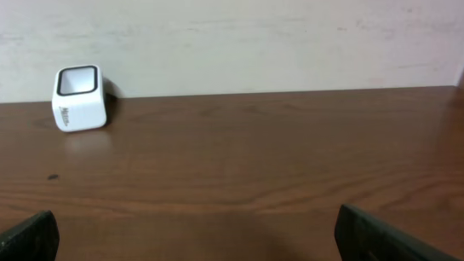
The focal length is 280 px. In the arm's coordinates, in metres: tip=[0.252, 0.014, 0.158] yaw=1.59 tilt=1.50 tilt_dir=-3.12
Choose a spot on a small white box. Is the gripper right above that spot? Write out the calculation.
Small white box: at (79, 95)
Going straight down, the gripper lands: below the image
Gap right in the image ≈ -0.202 m
Gap up in the image ≈ 0.377 m
Image right, in the arm's axes = (cos(yaw), sin(yaw)) = (cos(1.59), sin(1.59)) = (-0.019, 1.000)
Image up, in the arm's axes = (-sin(yaw), cos(yaw)) = (-1.000, -0.019)
Move = gap right · image right + gap up · image up = -0.202 · (-0.019, 1.000) + 0.377 · (-1.000, -0.019) = (-0.373, -0.209) m
Goal = tip + move = (0.252, 0.014) + (-0.373, -0.209) = (-0.121, -0.195) m
Distance to move = √((-0.373)² + (-0.209)²) = 0.428 m
Lined up (within 0.02 m)? 0.428 ≥ 0.02, so no
